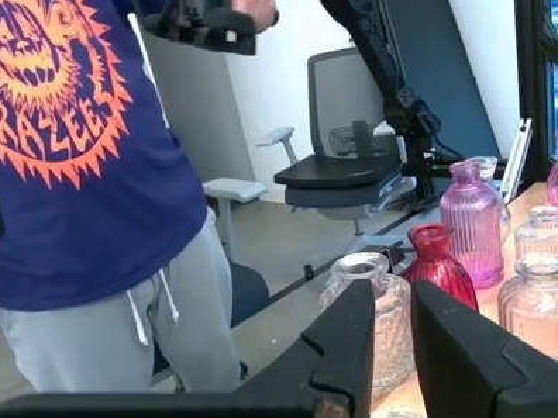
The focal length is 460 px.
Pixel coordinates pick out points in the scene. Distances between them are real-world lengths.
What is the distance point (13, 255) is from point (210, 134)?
324.3 centimetres

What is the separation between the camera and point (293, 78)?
10.951 feet

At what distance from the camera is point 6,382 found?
2.26 meters

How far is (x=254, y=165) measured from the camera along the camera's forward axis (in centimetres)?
395.1

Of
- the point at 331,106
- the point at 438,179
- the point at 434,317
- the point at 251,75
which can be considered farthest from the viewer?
the point at 251,75

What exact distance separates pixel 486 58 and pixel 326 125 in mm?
1640

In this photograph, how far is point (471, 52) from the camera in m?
3.25

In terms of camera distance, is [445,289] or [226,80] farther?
[226,80]

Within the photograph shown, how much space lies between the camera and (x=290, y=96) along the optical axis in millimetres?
3414

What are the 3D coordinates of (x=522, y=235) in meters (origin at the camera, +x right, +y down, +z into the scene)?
(0.228, 0.025, 0.400)

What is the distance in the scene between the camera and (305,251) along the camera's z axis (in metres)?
2.95

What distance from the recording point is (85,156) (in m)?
0.59

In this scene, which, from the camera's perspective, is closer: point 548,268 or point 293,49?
point 548,268

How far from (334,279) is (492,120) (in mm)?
3453

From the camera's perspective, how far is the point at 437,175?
88.8cm

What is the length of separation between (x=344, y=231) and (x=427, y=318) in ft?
9.95

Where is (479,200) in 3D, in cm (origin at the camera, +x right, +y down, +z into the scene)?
(20.2, -0.9, 43.6)

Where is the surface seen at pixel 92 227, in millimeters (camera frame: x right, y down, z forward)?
(-229, 23, 612)

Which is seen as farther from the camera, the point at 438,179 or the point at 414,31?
the point at 414,31

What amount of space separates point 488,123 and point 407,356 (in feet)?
11.36

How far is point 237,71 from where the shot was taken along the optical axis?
3.70m

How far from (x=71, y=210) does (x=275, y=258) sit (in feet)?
7.90

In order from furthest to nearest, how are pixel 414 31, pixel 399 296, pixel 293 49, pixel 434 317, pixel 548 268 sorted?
pixel 293 49 → pixel 414 31 → pixel 399 296 → pixel 548 268 → pixel 434 317
